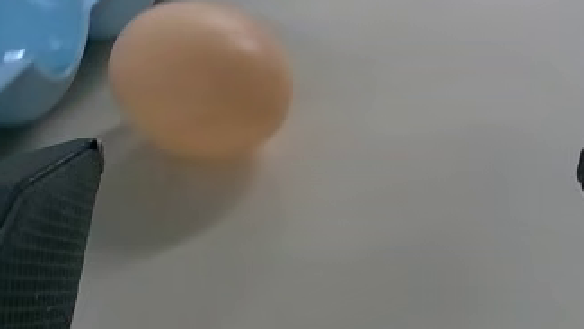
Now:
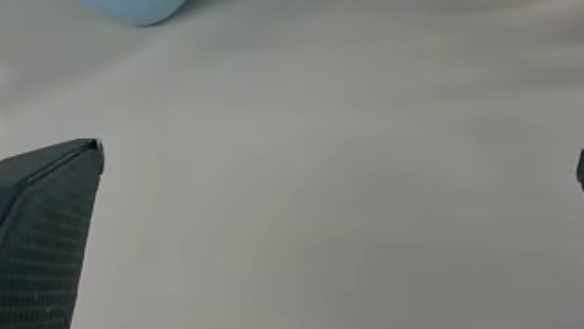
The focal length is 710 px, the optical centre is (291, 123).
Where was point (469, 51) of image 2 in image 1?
[203, 316]
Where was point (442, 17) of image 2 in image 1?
[164, 268]
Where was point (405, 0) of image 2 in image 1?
[116, 253]
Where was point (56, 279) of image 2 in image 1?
on the gripper
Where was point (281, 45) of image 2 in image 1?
out of view
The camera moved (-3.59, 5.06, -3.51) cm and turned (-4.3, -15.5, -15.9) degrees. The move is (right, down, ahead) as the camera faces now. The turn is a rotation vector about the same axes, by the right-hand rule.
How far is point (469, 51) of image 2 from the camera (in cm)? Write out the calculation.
In image 1: (203, 316)
Lens distortion: small
Corrected for the turn = (203, 316) rotated by (4.3, 15.5, 15.9) degrees = (352, 255)
Disparity in y = 255 - 51 = 204 px
Pixels from centre = 255 - 123 = 132 px
Depth = (focal length × move down - pixels from centre × move ahead) / disparity = (710 × 5.06 - 132 × (-3.51)) / 204 = (3592.6 - (-463.32)) / 204 = 4055.92 / 204 = 19.9 cm
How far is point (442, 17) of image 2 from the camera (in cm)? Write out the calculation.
In image 1: (164, 268)
Lens distortion: small
Corrected for the turn = (164, 268) rotated by (4.3, 15.5, 15.9) degrees = (329, 199)
Disparity in y = 199 - 17 = 182 px
Pixels from centre = 199 - 123 = 76 px
Depth = (focal length × move down - pixels from centre × move ahead) / disparity = (710 × 5.06 - 76 × (-3.51)) / 182 = (3592.6 - (-266.76)) / 182 = 3859.36 / 182 = 21.2 cm
